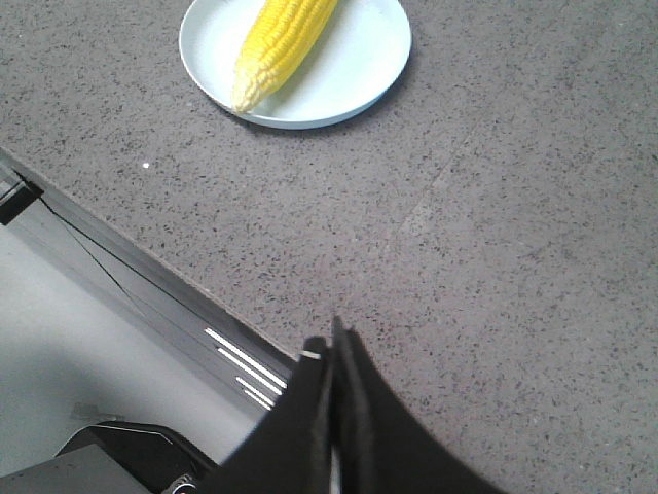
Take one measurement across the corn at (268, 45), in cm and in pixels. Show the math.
True span ≈ 4.4 cm
Edge pixels: (247, 33), (300, 64)
Span in pixels = sqrt((300 - 247)^2 + (64 - 33)^2) = 61 px
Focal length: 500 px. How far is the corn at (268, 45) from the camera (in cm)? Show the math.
Distance = focal length * true span / span in pixels = 500 * 4.4 / 61 = 36.1 cm
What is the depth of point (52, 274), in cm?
120.6
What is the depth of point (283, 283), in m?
0.33
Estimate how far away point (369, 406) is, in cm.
8.2
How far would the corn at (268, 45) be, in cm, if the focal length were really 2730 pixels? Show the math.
Distance = focal length * true span / span in pixels = 2730 * 4.4 / 61 = 196.9 cm
